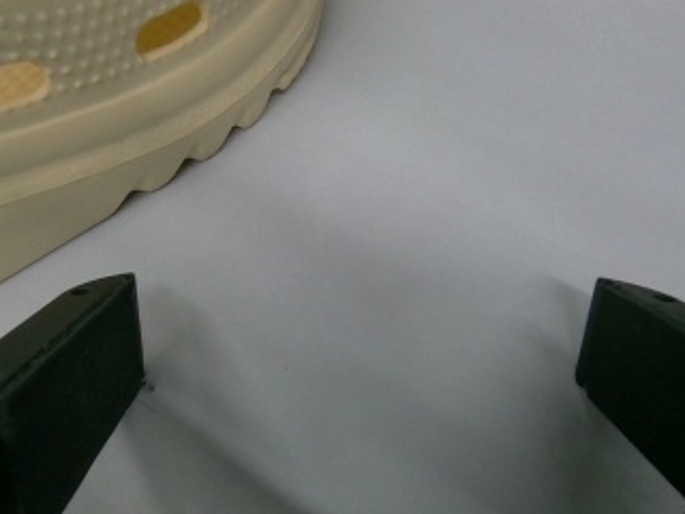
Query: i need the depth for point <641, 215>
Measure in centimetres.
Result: 13.1 centimetres
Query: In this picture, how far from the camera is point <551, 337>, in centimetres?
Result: 11.7 centimetres
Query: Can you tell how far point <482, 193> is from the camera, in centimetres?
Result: 13.4 centimetres
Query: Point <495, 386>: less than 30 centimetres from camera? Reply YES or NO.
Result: YES
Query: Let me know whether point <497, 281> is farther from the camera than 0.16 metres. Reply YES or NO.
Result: NO
